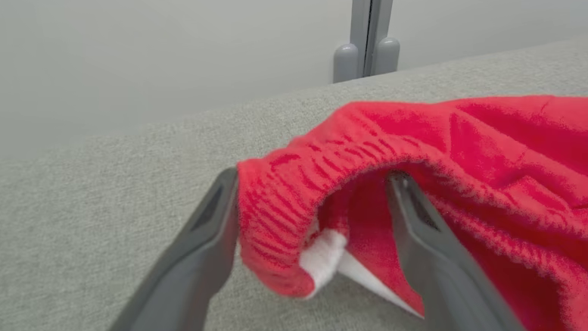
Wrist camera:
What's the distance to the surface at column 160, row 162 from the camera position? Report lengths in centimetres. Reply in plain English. The surface at column 160, row 162 has a depth from the camera of 22.0 cm.
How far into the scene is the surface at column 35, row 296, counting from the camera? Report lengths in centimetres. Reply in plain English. The camera sees the surface at column 35, row 296 at a depth of 16.1 cm.
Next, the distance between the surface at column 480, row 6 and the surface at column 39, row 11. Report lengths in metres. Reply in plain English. As the crow flies, the surface at column 480, row 6 to the surface at column 39, row 11 is 0.593 m.
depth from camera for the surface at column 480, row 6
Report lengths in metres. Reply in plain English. The surface at column 480, row 6 is at a depth of 0.545 m.
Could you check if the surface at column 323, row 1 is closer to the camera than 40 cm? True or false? False
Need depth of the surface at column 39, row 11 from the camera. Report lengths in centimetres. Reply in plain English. The estimated depth of the surface at column 39, row 11 from the camera is 43.7 cm.
